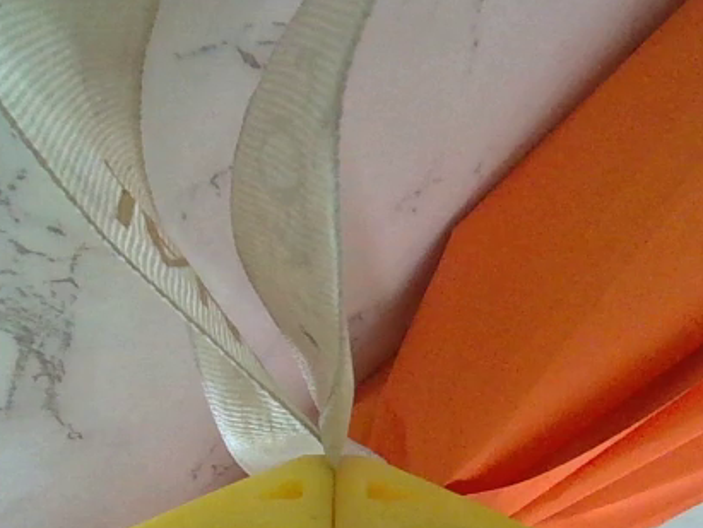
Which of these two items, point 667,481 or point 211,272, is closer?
point 211,272

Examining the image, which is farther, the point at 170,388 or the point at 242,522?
the point at 170,388

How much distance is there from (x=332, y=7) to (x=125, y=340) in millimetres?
63

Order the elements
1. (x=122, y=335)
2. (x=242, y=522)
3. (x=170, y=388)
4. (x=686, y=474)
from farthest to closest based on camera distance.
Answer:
1. (x=686, y=474)
2. (x=170, y=388)
3. (x=122, y=335)
4. (x=242, y=522)

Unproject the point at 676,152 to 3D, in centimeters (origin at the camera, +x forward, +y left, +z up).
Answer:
(13.1, -6.2, 2.1)

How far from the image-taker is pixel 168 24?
0.253 feet

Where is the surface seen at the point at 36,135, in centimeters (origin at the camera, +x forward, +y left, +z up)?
(7.4, 3.5, 1.4)

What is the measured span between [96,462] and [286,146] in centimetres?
8.0

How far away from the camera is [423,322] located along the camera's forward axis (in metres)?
0.158

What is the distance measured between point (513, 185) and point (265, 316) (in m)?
0.066

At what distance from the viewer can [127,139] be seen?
8.3 centimetres

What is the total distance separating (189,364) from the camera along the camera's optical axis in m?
0.129

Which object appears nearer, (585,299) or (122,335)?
(122,335)

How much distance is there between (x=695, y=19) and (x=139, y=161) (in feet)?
0.393

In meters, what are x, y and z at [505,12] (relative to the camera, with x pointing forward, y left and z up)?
(0.119, -0.027, 0.044)

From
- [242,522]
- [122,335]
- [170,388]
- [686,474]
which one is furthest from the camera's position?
[686,474]

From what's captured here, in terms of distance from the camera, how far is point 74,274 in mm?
93

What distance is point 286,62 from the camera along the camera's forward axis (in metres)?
0.087

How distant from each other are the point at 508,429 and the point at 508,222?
0.046 meters

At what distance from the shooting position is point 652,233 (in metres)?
0.128

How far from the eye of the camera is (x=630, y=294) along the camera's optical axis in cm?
12.8

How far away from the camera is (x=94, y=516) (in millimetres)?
145

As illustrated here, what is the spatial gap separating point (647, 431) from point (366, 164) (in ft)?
0.256
